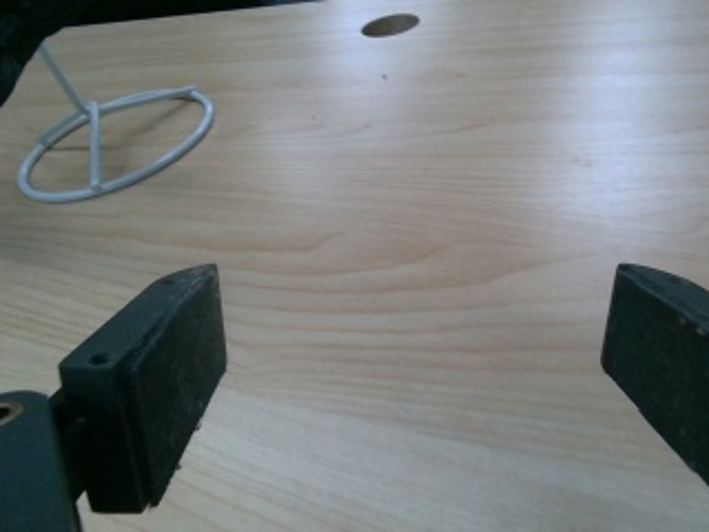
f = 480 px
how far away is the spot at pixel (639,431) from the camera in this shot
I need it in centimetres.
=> 13.4
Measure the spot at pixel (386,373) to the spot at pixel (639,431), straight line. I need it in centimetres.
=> 7.9
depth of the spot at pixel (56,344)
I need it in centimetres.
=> 21.2
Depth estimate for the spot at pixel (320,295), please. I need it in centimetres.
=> 19.9
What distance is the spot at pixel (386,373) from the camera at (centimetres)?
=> 16.6
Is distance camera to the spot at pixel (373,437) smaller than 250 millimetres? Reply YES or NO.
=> YES
